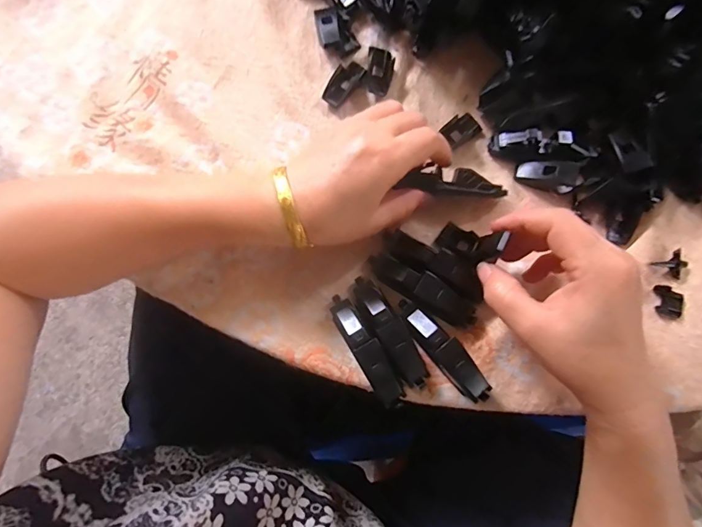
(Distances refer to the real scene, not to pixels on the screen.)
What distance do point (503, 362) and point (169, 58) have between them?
341 mm

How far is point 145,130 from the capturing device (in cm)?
30.8

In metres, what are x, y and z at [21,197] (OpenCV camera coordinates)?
(-0.201, -0.040, 0.245)

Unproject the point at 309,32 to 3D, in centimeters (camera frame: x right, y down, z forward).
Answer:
(-3.3, -18.7, 32.7)

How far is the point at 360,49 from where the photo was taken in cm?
31.8

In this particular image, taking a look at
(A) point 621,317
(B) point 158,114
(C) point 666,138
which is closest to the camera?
(A) point 621,317

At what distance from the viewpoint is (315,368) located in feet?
0.91

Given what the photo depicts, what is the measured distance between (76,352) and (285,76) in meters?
1.02

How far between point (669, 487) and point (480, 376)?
0.12 m

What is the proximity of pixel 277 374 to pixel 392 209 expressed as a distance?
0.30m

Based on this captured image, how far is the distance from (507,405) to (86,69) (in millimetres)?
407

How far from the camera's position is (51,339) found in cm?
103.8

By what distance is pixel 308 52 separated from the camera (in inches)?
12.74

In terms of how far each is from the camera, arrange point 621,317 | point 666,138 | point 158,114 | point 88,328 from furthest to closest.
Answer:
point 88,328 → point 158,114 → point 666,138 → point 621,317

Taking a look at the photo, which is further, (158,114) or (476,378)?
(158,114)

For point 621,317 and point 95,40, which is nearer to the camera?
point 621,317

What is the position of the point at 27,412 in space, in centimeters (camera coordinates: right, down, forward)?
(-80.1, 36.8, 99.0)

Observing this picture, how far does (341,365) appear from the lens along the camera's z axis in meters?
0.28

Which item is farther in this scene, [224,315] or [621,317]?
[224,315]

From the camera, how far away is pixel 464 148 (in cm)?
30.6

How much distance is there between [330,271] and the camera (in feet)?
0.94

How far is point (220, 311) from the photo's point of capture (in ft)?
0.93

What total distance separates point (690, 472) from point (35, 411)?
1.40 m
